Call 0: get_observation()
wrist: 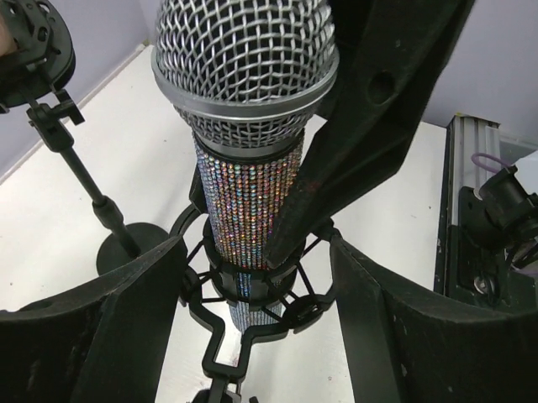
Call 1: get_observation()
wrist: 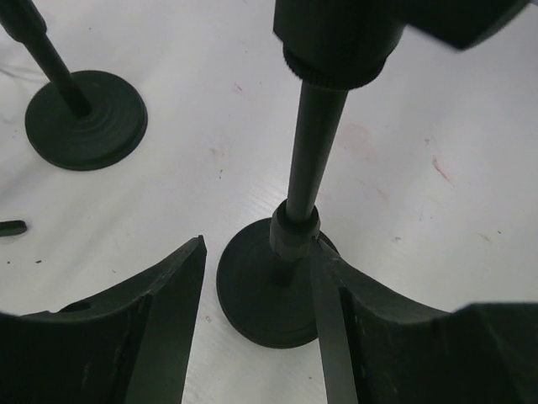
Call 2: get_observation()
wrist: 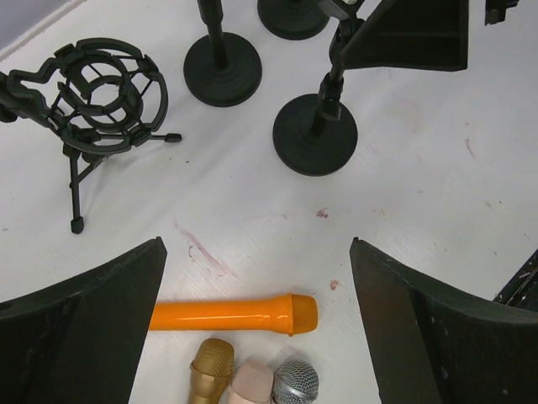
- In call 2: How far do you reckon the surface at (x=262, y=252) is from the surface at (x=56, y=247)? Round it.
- 26cm
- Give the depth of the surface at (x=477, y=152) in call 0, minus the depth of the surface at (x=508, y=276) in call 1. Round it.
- 34cm
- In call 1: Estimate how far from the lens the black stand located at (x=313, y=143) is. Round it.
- 11cm
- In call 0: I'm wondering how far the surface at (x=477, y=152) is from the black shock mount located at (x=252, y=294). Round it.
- 66cm
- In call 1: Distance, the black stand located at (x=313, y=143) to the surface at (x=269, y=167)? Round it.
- 22cm
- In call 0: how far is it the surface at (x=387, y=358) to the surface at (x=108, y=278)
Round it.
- 8cm
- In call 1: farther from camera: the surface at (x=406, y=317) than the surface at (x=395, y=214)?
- no
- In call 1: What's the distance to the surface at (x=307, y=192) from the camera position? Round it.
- 14cm
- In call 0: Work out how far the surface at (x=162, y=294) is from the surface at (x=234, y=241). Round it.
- 4cm
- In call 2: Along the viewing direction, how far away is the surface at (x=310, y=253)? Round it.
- 43cm
